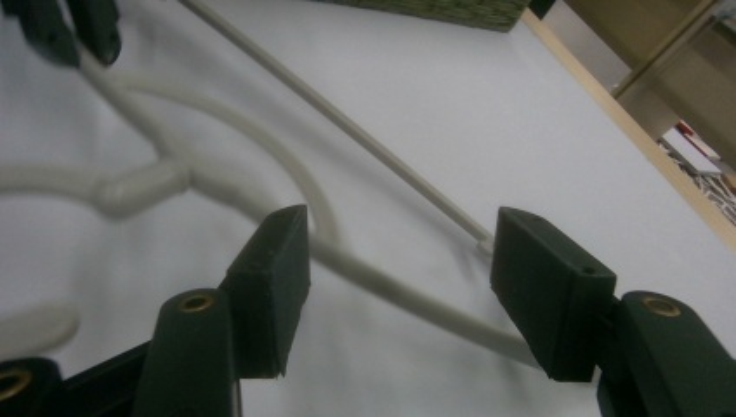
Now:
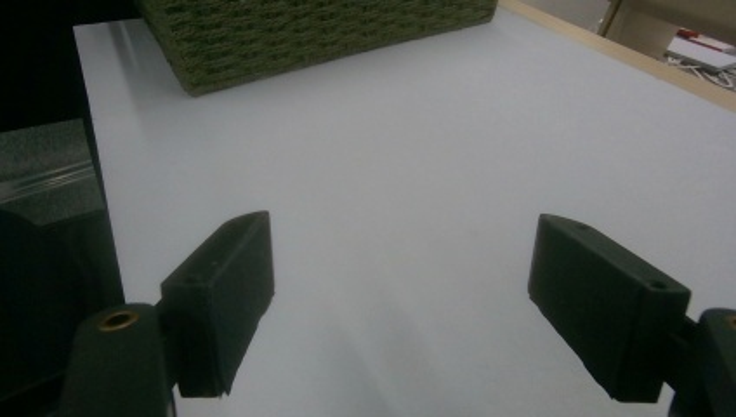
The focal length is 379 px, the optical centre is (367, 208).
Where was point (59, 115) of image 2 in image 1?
out of view
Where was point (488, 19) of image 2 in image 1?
[505, 30]
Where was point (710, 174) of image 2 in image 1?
[661, 285]
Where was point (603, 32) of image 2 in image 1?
[615, 95]
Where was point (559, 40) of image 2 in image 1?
[569, 82]
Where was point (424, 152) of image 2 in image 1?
[367, 145]
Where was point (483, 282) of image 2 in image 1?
[359, 330]
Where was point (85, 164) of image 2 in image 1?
hidden
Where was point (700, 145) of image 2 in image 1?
[663, 248]
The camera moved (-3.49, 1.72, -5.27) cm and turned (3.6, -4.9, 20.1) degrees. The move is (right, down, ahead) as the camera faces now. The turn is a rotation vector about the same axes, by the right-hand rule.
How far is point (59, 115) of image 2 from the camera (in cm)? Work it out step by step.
In image 1: out of view, so can't triangulate
Depth ≈ 121.7 cm
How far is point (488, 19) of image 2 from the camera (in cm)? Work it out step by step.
In image 1: (505, 30)
Lens distortion: small
With the camera's turn undone = (505, 30) rotated by (-3.6, 4.9, -20.1) degrees = (471, 12)
Disparity in x = 471 - 488 = -17 px
Pixels from centre = 471 - 367 = 104 px
Depth = (focal length × move right - pixels from centre × move ahead) / disparity = (379 × (-3.49) - 104 × (-5.27)) / (-17) = (-1322.71 - (-548.08)) / (-17) = -774.63 / (-17) = 45.6 cm
